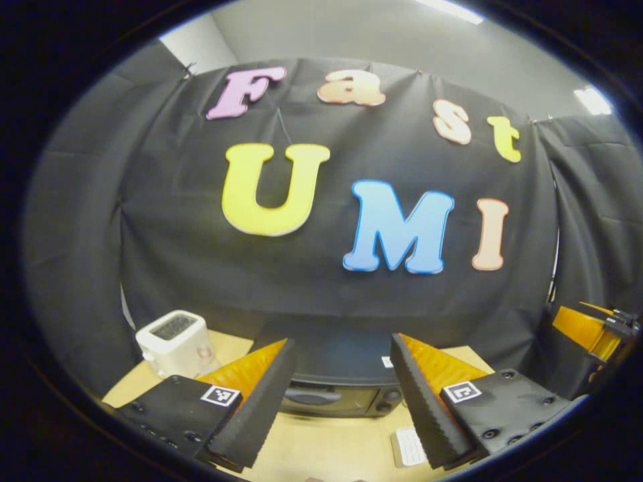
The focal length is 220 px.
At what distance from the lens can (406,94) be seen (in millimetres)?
498

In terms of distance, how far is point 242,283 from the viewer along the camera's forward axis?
0.593m

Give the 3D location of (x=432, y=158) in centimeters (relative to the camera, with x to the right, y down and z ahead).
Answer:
(31.3, -27.2, 51.4)

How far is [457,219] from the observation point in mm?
525

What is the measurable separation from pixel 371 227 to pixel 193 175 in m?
0.575

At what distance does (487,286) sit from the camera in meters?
0.527

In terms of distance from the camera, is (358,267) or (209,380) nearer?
(209,380)

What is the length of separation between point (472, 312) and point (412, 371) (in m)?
0.683

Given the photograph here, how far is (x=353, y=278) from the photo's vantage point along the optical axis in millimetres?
567

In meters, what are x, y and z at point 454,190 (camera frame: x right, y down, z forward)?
(0.381, -0.170, 0.519)

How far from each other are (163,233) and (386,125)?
0.812 metres

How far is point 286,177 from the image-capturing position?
21.88 inches

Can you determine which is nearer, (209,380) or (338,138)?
(209,380)

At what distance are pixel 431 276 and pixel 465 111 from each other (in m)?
0.667

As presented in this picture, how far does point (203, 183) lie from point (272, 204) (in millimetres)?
242

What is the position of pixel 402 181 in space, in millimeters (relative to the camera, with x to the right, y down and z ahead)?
(216, -187, 532)

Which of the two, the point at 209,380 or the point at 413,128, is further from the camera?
the point at 413,128

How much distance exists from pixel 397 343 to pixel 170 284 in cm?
79.6

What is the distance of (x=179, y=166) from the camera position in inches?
22.35

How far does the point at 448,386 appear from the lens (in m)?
0.060

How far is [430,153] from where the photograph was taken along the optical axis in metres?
0.513
